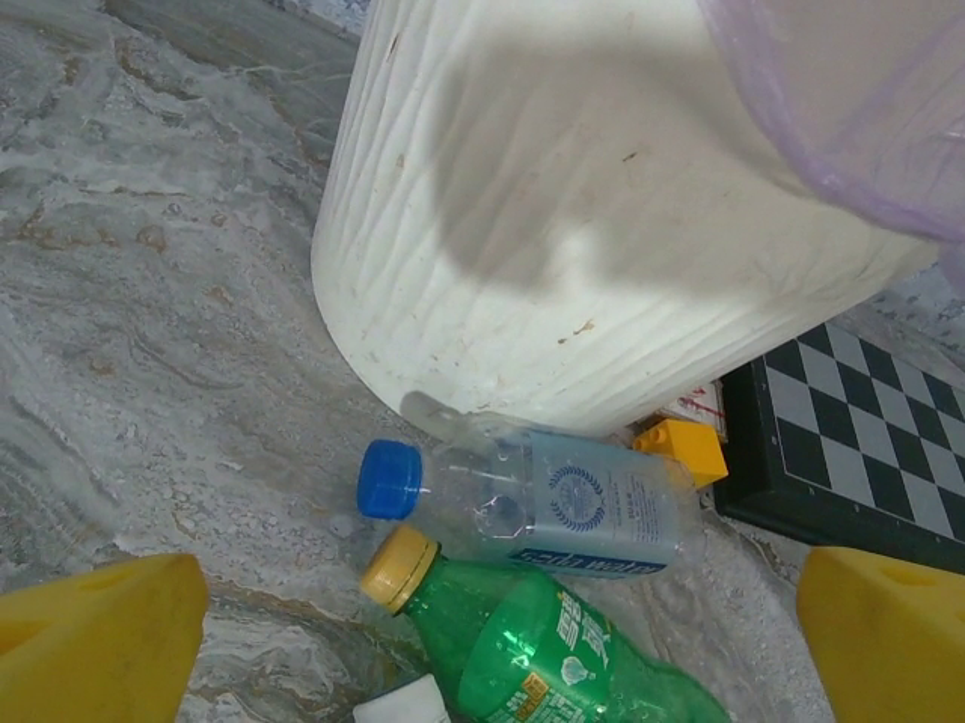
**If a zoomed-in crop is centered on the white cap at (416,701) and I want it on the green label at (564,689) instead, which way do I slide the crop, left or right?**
Right

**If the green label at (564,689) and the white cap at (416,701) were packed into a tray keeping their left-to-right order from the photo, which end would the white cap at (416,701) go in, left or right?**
Left

